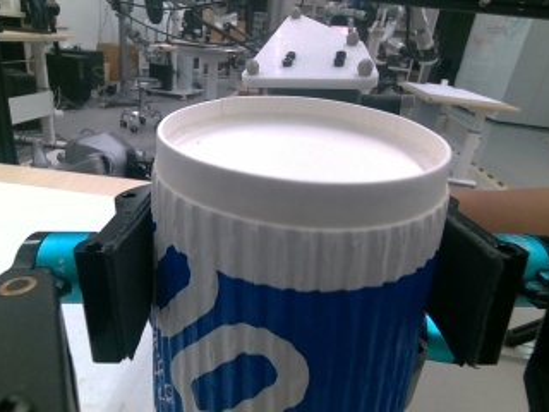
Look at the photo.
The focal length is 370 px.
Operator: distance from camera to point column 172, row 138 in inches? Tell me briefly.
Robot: Around 3.4 inches.
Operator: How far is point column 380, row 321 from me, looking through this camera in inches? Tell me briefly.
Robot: Somewhere near 2.8 inches.
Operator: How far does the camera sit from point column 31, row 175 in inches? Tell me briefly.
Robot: Roughly 21.6 inches from the viewpoint.
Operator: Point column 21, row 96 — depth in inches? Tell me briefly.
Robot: 81.4 inches from the camera.
